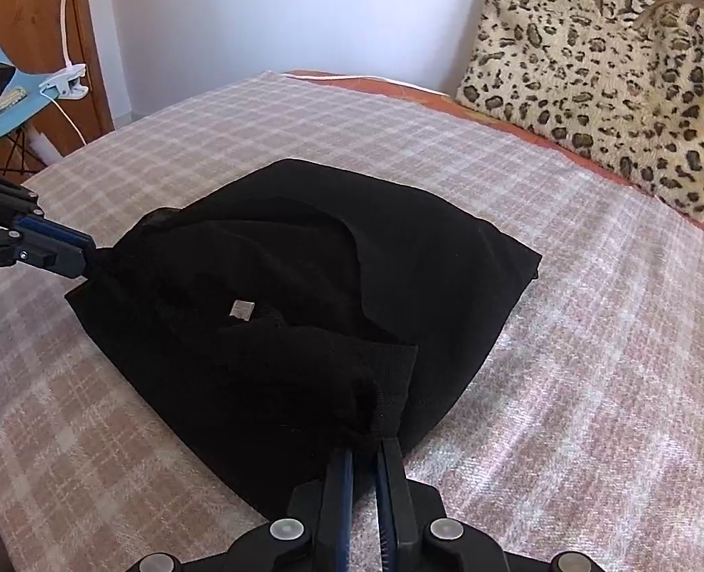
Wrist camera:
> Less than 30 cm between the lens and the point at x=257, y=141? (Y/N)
N
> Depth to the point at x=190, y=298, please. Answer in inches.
Looks like 8.1 in.
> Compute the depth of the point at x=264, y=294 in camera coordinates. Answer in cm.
20.2 cm or so.
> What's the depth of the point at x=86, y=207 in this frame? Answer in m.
I'd estimate 0.336 m.
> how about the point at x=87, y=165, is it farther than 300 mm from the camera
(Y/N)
Y
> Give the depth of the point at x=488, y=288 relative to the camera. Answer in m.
0.208 m or so.
